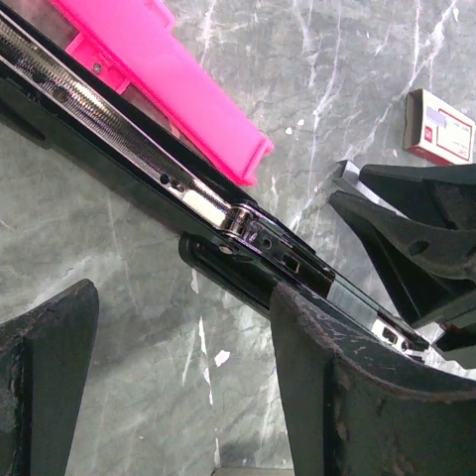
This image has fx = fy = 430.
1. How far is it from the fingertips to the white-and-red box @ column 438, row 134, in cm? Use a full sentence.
The white-and-red box is located 23.1 centimeters from the end effector's fingertips.
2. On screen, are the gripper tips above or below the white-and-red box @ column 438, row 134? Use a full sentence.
The gripper tips appear below the white-and-red box @ column 438, row 134 in the frame.
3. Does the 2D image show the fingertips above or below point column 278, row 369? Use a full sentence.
In the 2D image, the fingertips are above point column 278, row 369.
